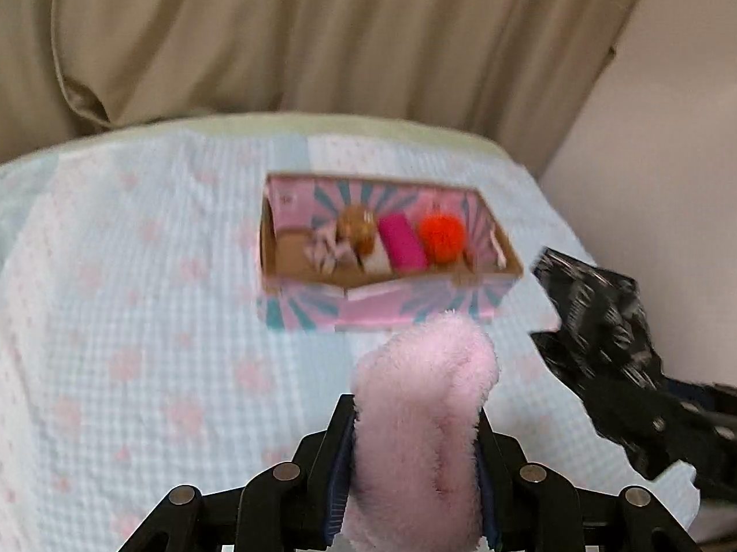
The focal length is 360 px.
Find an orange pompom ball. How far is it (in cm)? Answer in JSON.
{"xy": [440, 232], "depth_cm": 48.2}
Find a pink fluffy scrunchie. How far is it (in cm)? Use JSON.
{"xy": [421, 389], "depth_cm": 10.0}
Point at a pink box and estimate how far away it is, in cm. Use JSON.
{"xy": [299, 298], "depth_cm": 34.5}
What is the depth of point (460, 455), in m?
0.095
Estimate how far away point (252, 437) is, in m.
0.309
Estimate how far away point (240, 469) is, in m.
0.287
